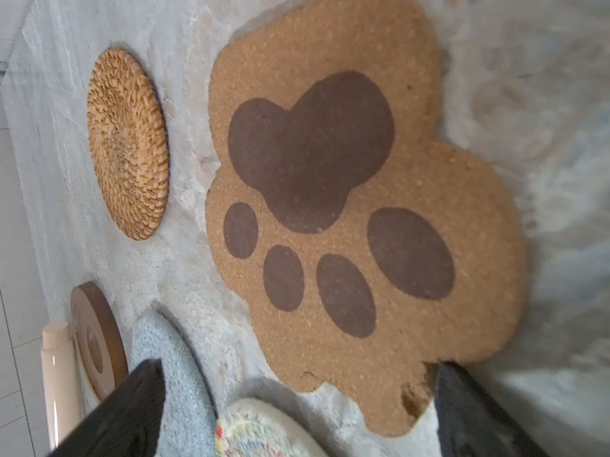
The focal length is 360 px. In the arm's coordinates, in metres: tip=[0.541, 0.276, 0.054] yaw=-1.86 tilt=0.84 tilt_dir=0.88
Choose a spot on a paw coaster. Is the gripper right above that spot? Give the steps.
Paw coaster: at (364, 225)
Going straight down, the gripper lands at: (342, 342)
Gap right in the picture ~ 0.007 m
Gap up in the picture ~ 0.037 m
Picture right, in the arm's axes = (cos(yaw), sin(yaw)) = (cos(-1.86), sin(-1.86)) = (-0.285, -0.958)
Picture up, in the arm's axes = (-sin(yaw), cos(yaw)) = (0.958, -0.285)
Move = gap right * picture right + gap up * picture up = 0.007 * (-0.285, -0.958) + 0.037 * (0.958, -0.285) = (0.033, -0.017) m
Goal = tip + move = (0.541, 0.276) + (0.033, -0.017) = (0.574, 0.259) m
Distance to move = sqrt(0.033**2 + (-0.017)**2) = 0.037 m
Lined up (within 0.02 m)? 0.037 >= 0.02, so no
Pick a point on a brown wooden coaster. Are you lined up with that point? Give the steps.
Brown wooden coaster: at (128, 139)
Going straight down, the gripper lands at: (342, 342)
Gap right in the picture ~ -0.152 m
Gap up in the picture ~ 0.053 m
Picture right, in the arm's axes = (cos(yaw), sin(yaw)) = (cos(-1.86), sin(-1.86)) = (-0.285, -0.958)
Picture up, in the arm's axes = (-sin(yaw), cos(yaw)) = (0.958, -0.285)
Move = gap right * picture right + gap up * picture up = -0.152 * (-0.285, -0.958) + 0.053 * (0.958, -0.285) = (0.094, 0.131) m
Goal = tip + move = (0.541, 0.276) + (0.094, 0.131) = (0.635, 0.407) m
Distance to move = sqrt(0.094**2 + 0.131**2) = 0.161 m
Lined up (within 0.02 m)? 0.161 >= 0.02, so no
